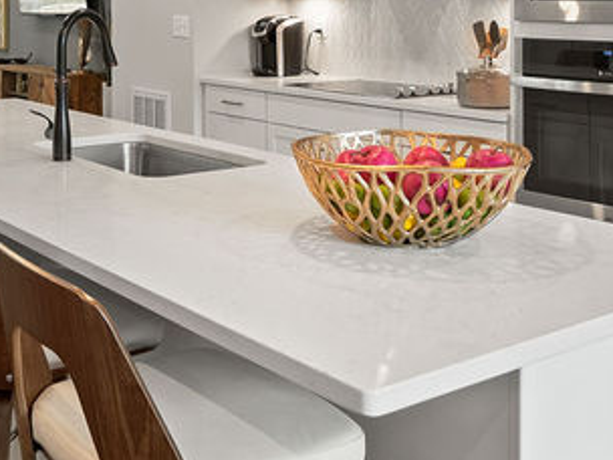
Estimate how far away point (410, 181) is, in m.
1.623
